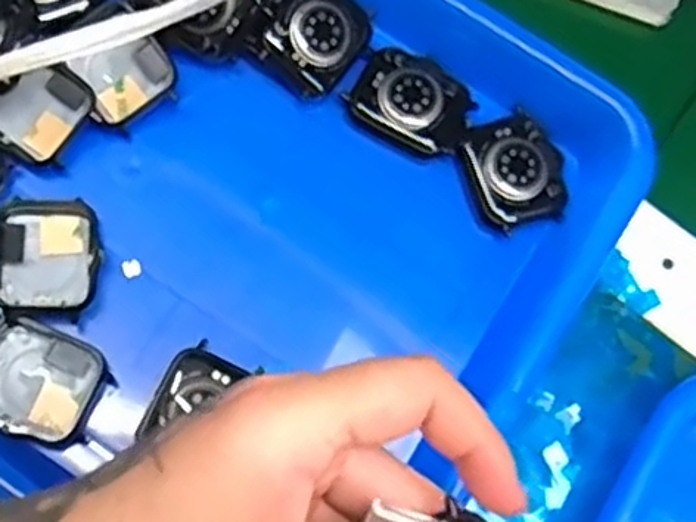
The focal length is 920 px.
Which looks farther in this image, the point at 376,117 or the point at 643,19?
the point at 643,19

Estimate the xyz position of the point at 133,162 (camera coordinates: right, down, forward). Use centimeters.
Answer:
(-8.2, -3.7, 34.6)

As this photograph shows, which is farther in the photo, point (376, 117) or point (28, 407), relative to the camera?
point (376, 117)

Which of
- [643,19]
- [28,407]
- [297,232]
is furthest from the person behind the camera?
[643,19]

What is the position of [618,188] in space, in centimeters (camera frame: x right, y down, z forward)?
(9.9, -2.7, 35.5)

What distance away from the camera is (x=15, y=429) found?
0.306m

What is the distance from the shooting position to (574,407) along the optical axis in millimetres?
357

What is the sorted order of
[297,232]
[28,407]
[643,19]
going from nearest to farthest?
[28,407] < [297,232] < [643,19]

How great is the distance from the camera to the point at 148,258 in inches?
13.40

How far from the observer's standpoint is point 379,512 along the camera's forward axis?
0.761ft

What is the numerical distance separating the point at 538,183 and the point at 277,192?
10.0 centimetres

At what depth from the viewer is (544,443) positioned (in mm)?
349

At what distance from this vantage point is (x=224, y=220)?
348 millimetres

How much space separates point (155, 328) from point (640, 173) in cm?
18.9

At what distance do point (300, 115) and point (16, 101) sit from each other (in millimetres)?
109

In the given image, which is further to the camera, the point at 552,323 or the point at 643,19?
the point at 643,19

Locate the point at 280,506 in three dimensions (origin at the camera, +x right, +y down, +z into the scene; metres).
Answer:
(-0.017, 0.059, 0.220)

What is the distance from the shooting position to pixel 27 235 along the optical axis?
13.07 inches

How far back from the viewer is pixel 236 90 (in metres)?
0.355

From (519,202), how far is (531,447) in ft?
0.304

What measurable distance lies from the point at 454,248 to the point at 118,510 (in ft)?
0.605

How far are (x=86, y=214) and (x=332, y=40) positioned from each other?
0.116 metres

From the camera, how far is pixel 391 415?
232mm
